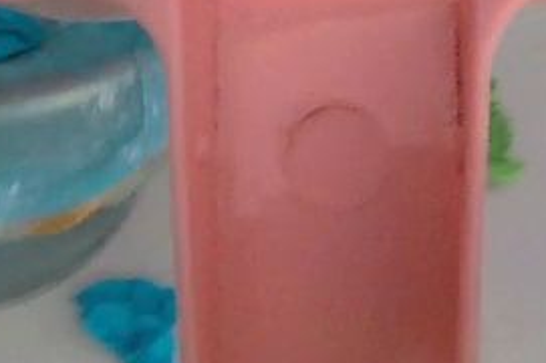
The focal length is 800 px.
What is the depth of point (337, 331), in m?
0.073
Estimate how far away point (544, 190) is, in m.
0.556
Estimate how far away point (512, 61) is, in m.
0.586
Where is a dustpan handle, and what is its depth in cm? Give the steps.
Position in the image: (327, 95)
Endpoints: (184, 330), (474, 330)
Apparent size = 474 - 184 = 290 px
True size ≈ 2.5 cm
Depth = focal length × true size / apparent size = 800 × 2.5 / 290 = 6.9 cm
